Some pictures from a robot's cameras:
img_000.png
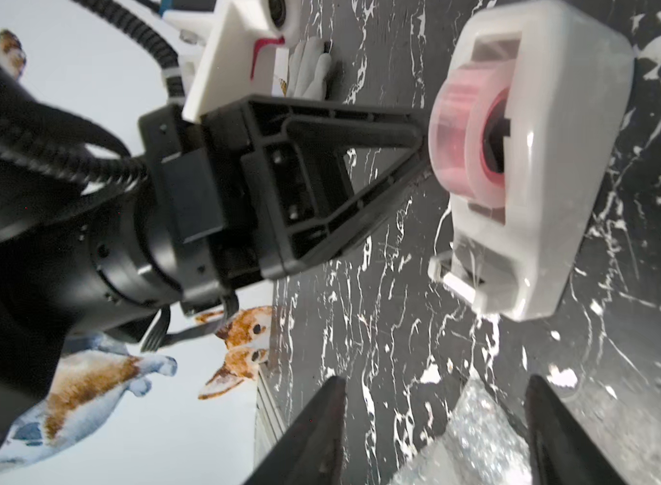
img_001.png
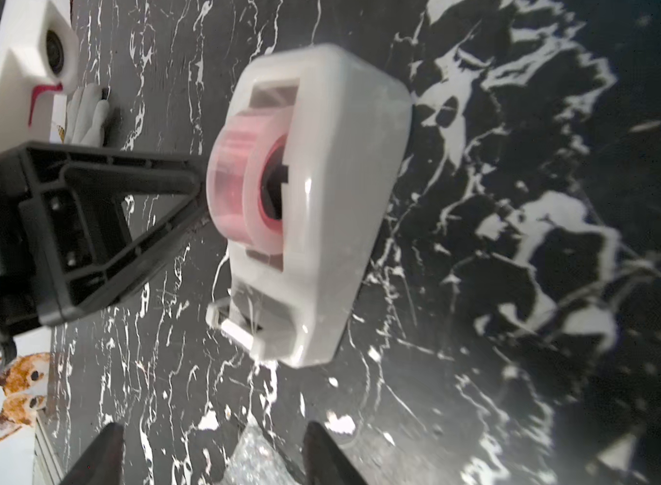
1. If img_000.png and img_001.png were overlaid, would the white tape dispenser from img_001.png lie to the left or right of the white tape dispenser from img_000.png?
left
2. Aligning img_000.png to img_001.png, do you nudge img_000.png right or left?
left
